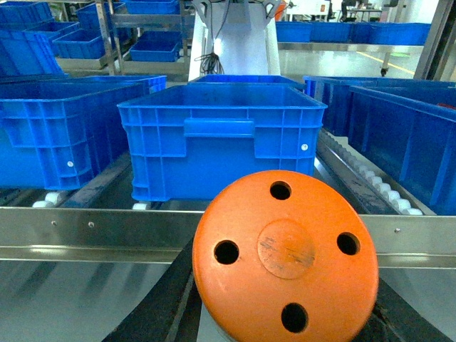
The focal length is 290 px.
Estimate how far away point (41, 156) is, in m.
0.483
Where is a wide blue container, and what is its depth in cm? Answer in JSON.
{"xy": [200, 135], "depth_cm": 41.6}
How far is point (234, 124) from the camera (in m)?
0.412
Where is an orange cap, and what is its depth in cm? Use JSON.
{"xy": [286, 267], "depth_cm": 6.4}
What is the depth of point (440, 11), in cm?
99.9
